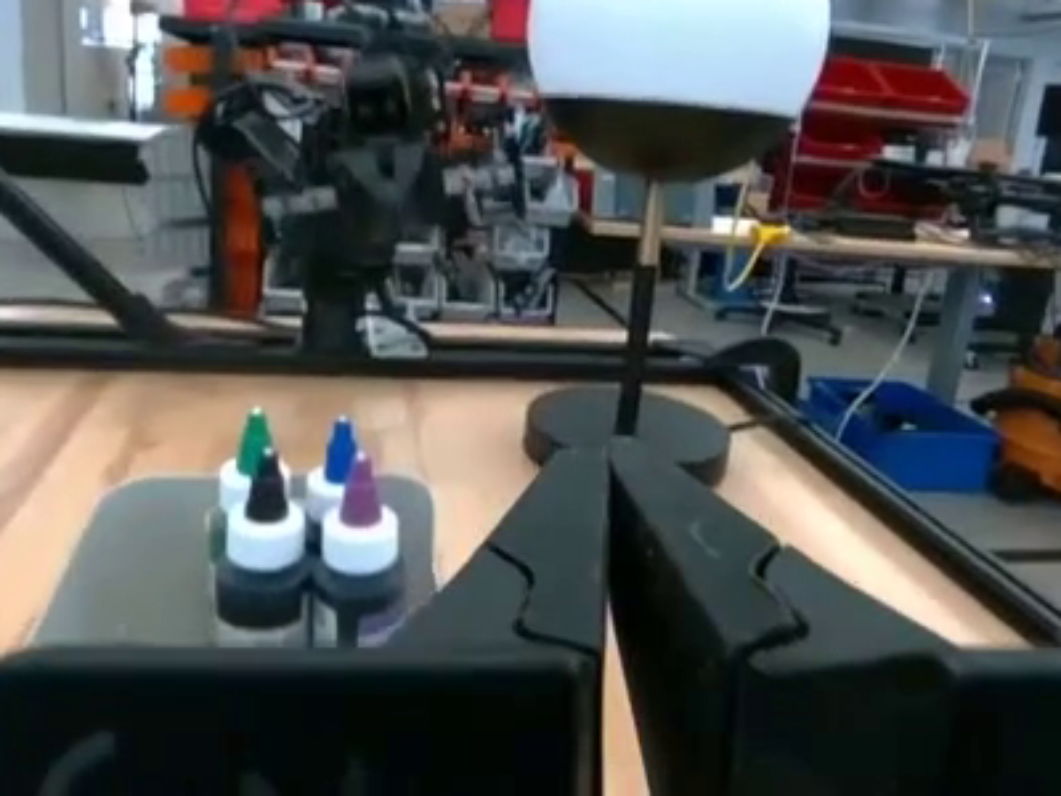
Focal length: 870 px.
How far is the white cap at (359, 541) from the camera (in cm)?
30.5
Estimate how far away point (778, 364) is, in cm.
83.6
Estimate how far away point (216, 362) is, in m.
0.729
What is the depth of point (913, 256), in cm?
259.5
